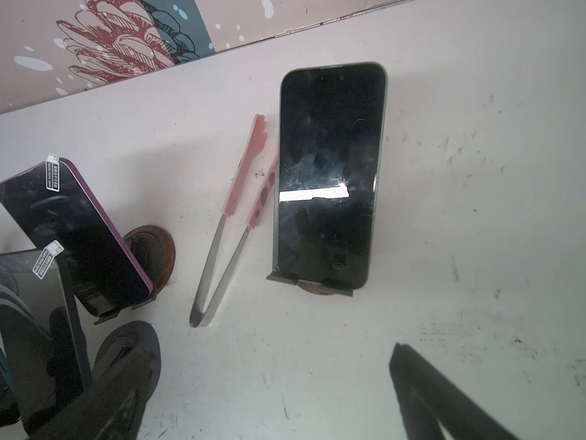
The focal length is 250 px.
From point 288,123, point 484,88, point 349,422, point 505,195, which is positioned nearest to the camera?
point 288,123

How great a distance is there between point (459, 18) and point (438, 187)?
9.46 inches

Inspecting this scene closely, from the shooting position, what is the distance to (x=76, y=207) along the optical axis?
0.204m

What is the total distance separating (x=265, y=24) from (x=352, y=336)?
1.521 ft

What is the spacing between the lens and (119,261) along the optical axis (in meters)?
0.228

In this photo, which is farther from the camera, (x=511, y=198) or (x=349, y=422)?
(x=511, y=198)

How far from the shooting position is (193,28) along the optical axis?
0.415 m

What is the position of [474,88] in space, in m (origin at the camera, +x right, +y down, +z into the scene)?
(0.207, -0.141, 0.299)

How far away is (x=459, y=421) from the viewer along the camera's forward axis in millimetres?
66

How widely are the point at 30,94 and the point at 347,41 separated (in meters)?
0.674

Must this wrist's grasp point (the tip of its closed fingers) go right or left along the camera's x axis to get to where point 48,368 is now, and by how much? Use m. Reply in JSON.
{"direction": "left", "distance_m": 0.180}

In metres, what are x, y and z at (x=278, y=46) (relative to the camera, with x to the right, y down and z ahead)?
(-0.025, -0.260, 0.391)

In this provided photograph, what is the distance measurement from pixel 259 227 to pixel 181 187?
0.131m

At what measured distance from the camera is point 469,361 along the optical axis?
211mm

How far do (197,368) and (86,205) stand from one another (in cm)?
17.9

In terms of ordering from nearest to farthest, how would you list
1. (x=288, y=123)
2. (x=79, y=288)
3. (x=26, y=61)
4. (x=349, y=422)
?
(x=288, y=123) → (x=349, y=422) → (x=79, y=288) → (x=26, y=61)

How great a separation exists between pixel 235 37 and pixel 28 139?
442 millimetres

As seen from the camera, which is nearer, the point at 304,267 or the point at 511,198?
the point at 304,267

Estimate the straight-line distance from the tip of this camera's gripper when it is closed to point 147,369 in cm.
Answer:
4.7

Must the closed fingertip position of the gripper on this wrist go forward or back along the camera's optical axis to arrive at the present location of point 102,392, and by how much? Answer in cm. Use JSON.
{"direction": "back", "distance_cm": 2.9}

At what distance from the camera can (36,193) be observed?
196mm

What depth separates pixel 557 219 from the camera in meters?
0.237

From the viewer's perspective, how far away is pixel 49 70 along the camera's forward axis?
45.7cm

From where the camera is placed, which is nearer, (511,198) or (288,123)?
(288,123)

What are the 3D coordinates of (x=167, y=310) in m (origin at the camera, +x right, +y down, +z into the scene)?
(-0.142, 0.095, 0.269)

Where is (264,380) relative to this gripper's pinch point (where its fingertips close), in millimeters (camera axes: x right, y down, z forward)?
(-19, 90, 134)

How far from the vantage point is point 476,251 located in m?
0.239
